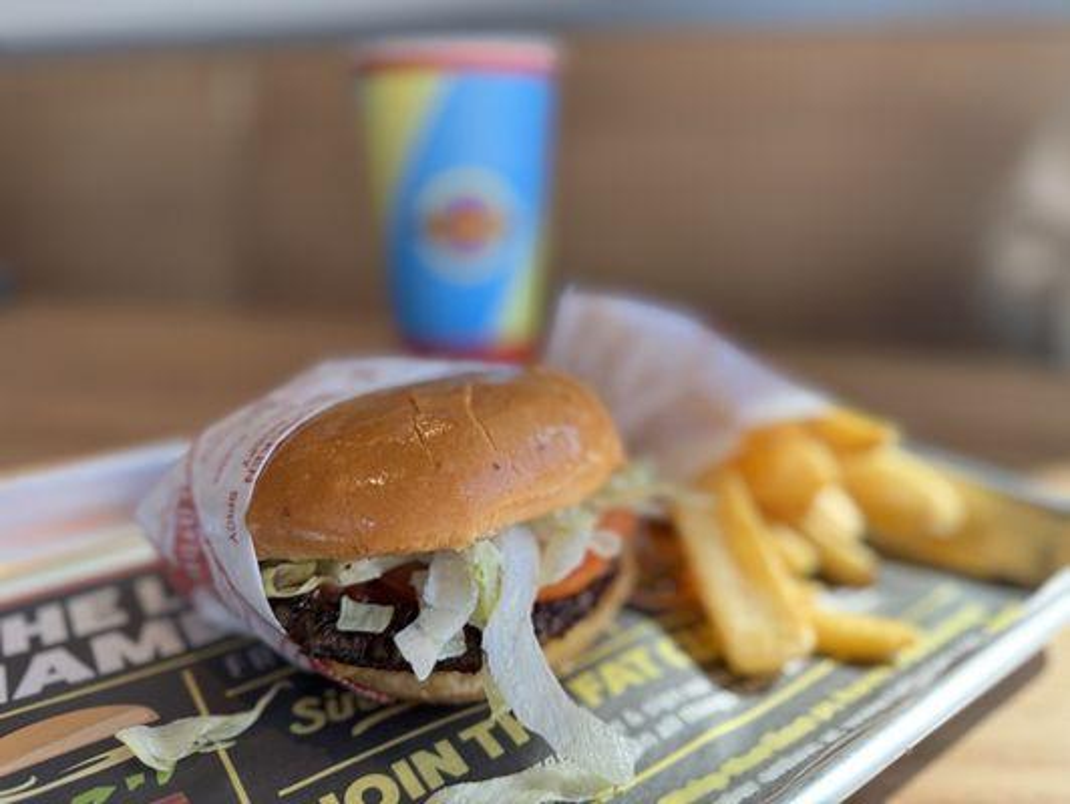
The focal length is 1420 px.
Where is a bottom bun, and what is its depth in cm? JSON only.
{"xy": [473, 684], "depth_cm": 39.6}
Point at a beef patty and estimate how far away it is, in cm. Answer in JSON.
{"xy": [385, 650], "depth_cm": 39.0}
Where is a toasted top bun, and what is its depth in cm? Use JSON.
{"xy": [431, 465], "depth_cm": 39.3}
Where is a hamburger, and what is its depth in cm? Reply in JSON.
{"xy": [447, 533], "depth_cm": 38.7}
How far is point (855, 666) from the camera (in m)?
0.427
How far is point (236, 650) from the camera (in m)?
0.424
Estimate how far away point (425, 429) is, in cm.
40.1
